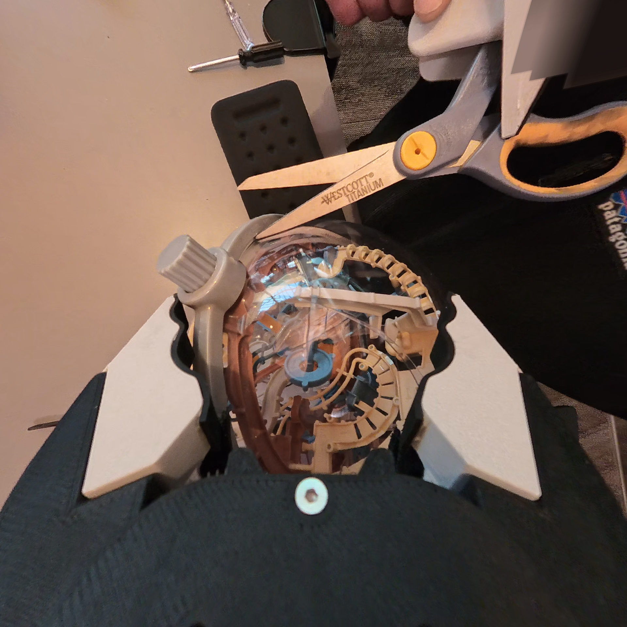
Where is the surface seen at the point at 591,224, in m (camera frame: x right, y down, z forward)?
(0.168, -0.054, 0.159)

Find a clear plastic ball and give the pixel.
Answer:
(322,356)

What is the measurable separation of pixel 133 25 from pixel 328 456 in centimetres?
43.7

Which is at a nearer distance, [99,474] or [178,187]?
[99,474]

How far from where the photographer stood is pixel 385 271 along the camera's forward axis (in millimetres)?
134

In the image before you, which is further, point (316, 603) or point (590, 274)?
point (590, 274)

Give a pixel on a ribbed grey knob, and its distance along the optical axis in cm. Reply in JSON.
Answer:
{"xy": [184, 263], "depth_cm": 10.3}

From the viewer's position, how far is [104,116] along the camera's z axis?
0.268 meters

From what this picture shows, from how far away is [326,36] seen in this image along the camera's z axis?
0.344 m

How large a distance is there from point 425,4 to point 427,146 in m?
0.058

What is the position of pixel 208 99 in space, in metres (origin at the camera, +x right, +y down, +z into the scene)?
(-0.115, -0.235, 0.288)

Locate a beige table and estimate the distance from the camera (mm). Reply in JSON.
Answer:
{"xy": [85, 169], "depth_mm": 265}

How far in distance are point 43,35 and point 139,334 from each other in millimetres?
378

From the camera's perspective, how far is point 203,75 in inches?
11.29

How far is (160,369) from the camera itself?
81 mm

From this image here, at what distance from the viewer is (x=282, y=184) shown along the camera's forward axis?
0.529 ft

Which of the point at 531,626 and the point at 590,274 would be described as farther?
the point at 590,274

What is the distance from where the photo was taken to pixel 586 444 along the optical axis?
4.449ft

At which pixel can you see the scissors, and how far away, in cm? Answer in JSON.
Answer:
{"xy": [339, 190], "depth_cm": 14.9}

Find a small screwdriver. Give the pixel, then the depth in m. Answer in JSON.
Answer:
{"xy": [241, 56], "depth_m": 0.285}

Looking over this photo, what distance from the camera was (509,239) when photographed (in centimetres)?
19.4
